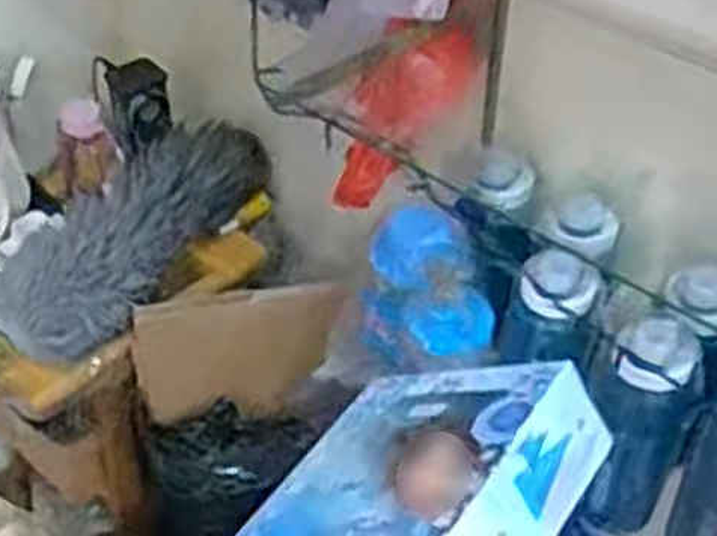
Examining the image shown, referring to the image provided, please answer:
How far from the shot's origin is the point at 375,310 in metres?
1.042

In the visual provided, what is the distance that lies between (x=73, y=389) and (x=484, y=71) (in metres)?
0.568

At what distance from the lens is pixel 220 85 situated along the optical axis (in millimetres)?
1426

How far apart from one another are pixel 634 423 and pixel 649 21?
350 millimetres

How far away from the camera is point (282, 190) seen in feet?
4.846

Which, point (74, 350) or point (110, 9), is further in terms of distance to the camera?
point (110, 9)

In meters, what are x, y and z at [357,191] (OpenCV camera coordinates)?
(-0.001, -0.074, 1.071)

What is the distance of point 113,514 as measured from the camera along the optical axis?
1.500m

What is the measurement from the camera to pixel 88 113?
1247 millimetres

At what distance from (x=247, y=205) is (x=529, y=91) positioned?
0.459 metres

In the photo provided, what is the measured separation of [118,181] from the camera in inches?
49.88

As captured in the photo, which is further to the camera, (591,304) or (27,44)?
(27,44)

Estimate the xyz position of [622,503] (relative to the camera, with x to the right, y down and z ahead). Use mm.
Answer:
(226, 202, 936)

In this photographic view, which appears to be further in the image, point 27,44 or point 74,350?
point 27,44

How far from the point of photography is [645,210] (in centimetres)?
101.9

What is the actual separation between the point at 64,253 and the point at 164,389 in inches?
7.65

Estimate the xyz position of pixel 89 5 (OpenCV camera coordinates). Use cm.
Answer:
(-33.4, -32.6, 135.3)

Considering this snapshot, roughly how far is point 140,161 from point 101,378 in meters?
0.259

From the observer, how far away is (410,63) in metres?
0.982

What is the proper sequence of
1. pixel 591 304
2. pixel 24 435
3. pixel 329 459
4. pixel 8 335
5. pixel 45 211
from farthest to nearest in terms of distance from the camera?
pixel 24 435
pixel 45 211
pixel 8 335
pixel 591 304
pixel 329 459

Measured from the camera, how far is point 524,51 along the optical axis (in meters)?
1.021

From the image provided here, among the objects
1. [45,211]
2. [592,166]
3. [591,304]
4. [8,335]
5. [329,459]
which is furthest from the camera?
[45,211]

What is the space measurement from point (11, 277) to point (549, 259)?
63.1 centimetres
